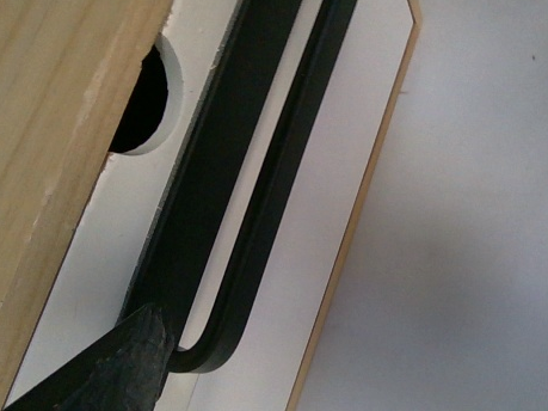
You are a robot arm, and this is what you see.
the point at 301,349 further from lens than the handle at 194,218 Yes.
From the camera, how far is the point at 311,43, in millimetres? 165 mm.
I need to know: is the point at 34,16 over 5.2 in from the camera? Yes.
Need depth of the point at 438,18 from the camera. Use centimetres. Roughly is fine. 34 cm.
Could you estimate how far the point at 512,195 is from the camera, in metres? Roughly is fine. 0.27 m.
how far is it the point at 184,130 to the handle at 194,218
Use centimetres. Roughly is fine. 3 cm.
